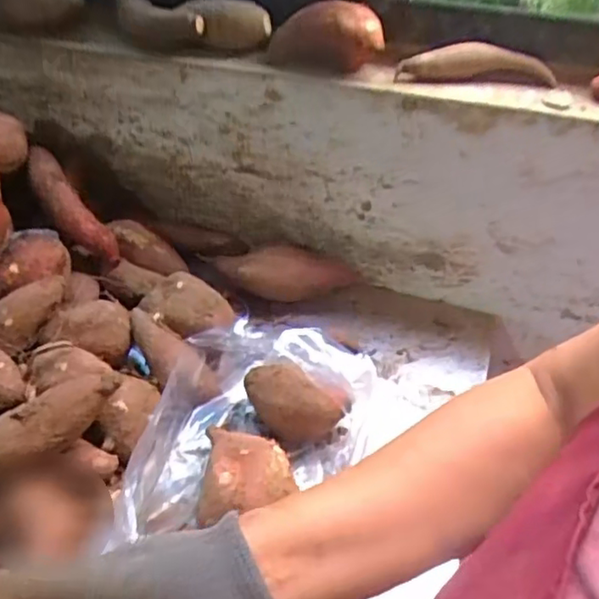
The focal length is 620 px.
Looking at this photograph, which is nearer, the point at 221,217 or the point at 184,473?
the point at 184,473

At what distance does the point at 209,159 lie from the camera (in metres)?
0.69

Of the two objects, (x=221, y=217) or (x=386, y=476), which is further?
(x=221, y=217)

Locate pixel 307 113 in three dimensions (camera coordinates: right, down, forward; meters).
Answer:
(0.008, -0.185, 0.617)

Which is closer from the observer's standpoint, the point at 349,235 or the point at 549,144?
the point at 549,144

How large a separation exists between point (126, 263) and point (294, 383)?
0.27 metres

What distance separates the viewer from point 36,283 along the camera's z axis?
58.3 cm

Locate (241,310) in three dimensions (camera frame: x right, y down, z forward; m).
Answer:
(-0.065, 0.013, 0.699)

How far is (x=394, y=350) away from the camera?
2.153 ft

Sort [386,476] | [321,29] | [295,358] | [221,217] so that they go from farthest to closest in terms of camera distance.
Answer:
[221,217]
[321,29]
[295,358]
[386,476]

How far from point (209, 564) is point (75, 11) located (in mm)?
634

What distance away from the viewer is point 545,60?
58.3 centimetres

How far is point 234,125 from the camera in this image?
653mm

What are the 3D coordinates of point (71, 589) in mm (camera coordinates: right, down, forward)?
(-94, 119, 256)

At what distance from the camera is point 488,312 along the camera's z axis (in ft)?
2.33

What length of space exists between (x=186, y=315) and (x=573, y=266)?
0.40m

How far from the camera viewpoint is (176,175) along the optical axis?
0.72 m

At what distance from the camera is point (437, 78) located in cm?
60.0

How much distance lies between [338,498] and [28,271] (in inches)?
17.20

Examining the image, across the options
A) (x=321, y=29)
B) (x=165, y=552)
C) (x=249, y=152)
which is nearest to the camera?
(x=165, y=552)

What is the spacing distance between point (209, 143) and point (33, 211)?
205 millimetres

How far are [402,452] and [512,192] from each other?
14.54 inches

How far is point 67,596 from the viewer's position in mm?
255
